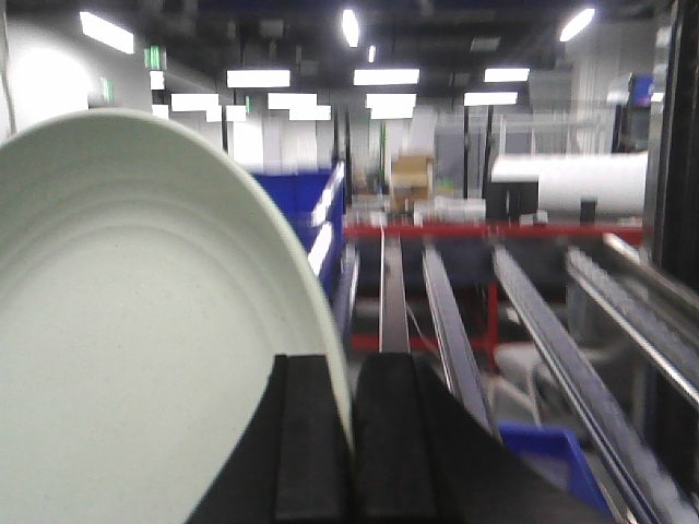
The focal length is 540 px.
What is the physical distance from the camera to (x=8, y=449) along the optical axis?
0.603 feet

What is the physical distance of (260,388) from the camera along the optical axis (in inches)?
6.09

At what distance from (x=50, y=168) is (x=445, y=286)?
846 millimetres

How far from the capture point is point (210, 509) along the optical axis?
71mm

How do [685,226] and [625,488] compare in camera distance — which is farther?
[685,226]

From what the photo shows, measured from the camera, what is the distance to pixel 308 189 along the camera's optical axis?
109.4 cm

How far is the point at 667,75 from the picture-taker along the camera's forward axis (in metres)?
1.027

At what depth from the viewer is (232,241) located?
6.30 inches

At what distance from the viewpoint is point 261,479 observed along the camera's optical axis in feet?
0.253

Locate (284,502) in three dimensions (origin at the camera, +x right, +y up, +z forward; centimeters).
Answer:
(-0.9, -3.5, 7.3)

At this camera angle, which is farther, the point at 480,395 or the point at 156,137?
the point at 480,395

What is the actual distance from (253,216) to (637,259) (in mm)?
1060

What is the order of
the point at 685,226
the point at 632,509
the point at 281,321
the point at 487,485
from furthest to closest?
1. the point at 685,226
2. the point at 632,509
3. the point at 281,321
4. the point at 487,485

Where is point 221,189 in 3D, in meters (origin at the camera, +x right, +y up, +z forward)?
(-0.036, 0.015, 0.152)

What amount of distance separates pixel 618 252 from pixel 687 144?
23.8cm

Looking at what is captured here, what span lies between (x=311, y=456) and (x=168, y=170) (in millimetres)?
111

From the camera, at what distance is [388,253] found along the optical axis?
3.566 feet
